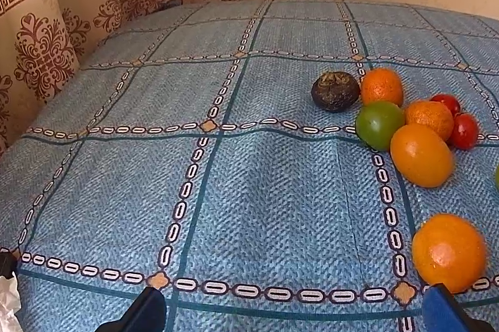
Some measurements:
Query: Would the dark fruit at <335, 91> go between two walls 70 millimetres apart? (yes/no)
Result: Yes.
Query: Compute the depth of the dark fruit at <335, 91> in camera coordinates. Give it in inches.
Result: Around 9.4 inches.
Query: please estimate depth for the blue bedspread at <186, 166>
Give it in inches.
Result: Around 8.3 inches.
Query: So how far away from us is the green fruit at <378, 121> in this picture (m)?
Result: Around 0.204 metres.
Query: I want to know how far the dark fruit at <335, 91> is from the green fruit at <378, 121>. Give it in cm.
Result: Around 5.4 centimetres.
